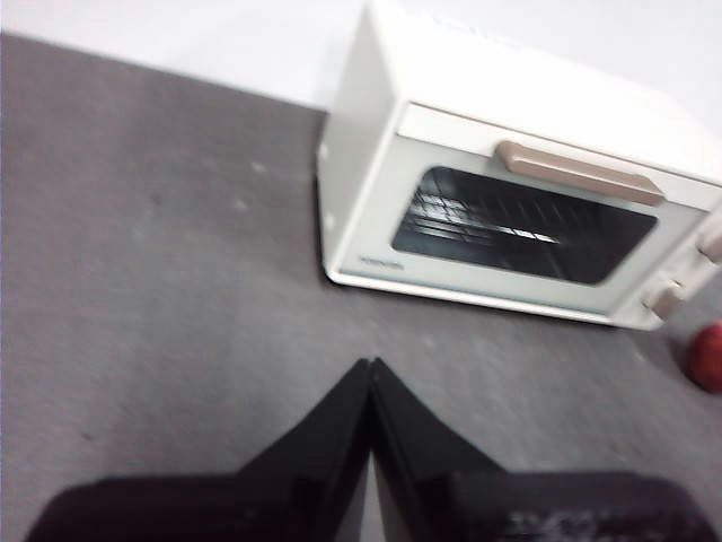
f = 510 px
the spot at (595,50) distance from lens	27in
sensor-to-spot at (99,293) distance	15in
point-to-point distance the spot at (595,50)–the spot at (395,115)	19in
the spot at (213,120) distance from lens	24in
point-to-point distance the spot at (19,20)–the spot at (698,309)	36in
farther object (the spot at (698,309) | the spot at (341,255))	the spot at (698,309)
